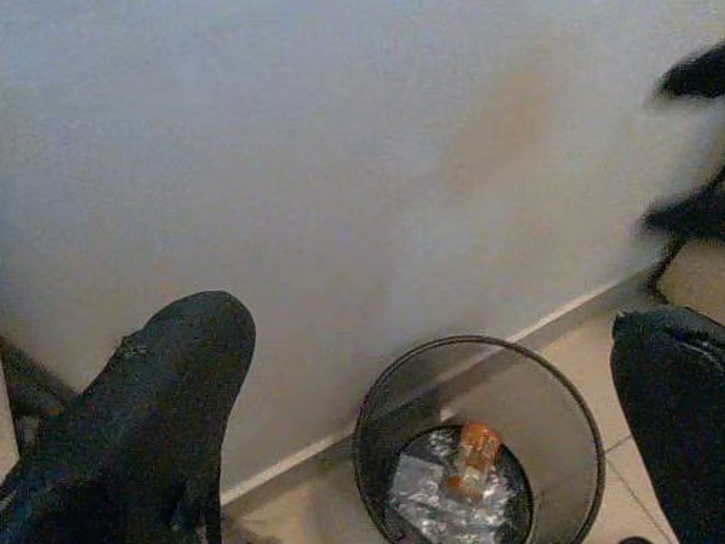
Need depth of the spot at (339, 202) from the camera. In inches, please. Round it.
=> 15 inches.
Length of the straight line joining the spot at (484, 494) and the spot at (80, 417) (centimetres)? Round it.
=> Roughly 74 centimetres.
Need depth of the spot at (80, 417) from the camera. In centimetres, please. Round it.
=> The camera is 7 centimetres from the spot at (80, 417).
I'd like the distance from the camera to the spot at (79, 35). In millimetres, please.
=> Its depth is about 219 millimetres.
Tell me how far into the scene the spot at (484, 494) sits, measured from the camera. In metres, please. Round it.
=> Roughly 0.73 metres.
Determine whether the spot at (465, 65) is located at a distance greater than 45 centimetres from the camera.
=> No.
